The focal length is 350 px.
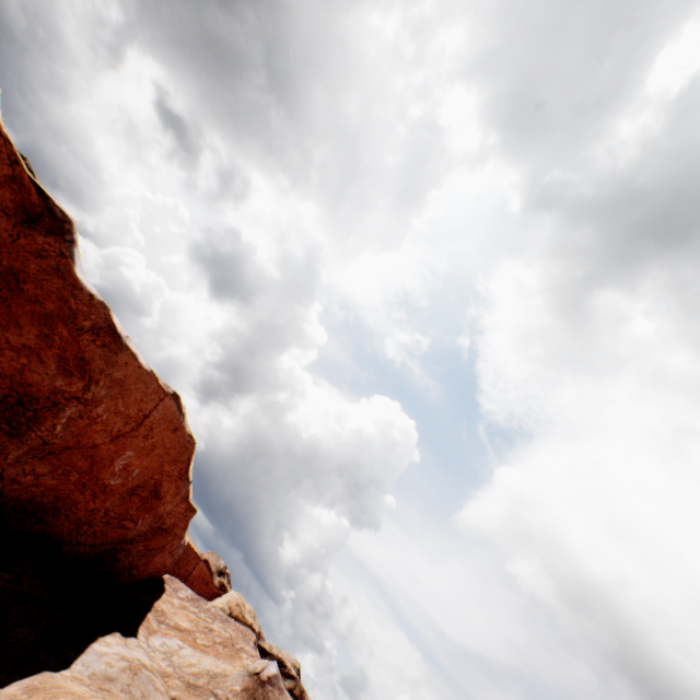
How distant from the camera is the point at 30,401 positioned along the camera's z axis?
13.4 metres

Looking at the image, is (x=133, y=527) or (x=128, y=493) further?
(x=133, y=527)

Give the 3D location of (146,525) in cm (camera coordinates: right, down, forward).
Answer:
(-1301, 1120, 2233)

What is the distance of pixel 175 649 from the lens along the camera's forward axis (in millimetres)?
20609

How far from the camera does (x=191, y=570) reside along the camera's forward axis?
38500 mm

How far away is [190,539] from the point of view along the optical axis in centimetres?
4462

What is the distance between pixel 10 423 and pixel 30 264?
20.3ft

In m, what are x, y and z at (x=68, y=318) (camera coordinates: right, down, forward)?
(-10.59, -1.17, 13.16)

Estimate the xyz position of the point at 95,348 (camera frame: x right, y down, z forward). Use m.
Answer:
(-10.02, -0.06, 13.79)

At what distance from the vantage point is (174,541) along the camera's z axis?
26.9m

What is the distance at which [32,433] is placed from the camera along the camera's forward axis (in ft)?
45.4

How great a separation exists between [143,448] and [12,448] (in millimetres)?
4955

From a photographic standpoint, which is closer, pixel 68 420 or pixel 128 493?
pixel 68 420

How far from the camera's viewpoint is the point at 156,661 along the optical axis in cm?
1831

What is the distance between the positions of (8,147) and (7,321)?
5.83 m

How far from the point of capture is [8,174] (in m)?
11.8

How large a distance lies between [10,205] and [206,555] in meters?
61.5

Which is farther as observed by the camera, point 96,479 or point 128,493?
point 128,493

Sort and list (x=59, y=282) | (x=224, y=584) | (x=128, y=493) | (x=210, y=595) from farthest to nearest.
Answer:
(x=224, y=584), (x=210, y=595), (x=128, y=493), (x=59, y=282)

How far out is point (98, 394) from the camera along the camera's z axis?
14594 millimetres

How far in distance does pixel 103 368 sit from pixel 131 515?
11683 millimetres

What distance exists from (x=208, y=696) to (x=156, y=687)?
508cm

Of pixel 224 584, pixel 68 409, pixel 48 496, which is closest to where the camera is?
pixel 68 409
